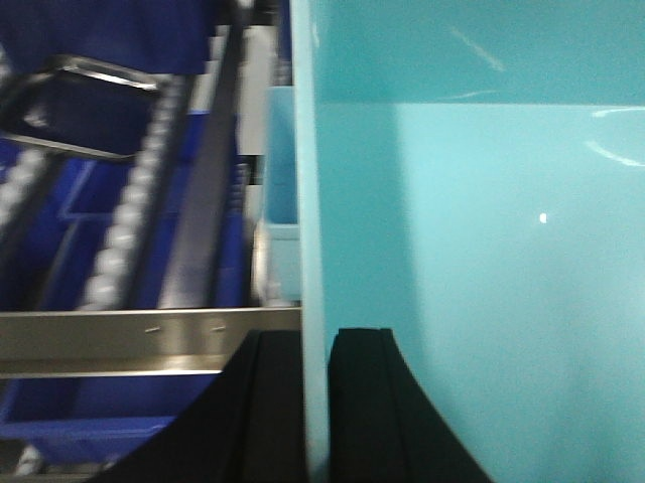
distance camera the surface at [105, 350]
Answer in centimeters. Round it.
I'd estimate 44 centimeters.
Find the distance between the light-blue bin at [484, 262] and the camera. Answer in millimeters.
It's roughly 208 millimeters from the lens.
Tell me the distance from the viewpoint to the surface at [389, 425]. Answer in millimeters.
Somewhere near 81 millimeters.
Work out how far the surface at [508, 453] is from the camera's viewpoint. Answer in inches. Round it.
The surface at [508, 453] sits about 8 inches away.
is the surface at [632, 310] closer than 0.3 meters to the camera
yes
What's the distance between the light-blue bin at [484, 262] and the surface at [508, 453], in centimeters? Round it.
Approximately 7 centimeters.
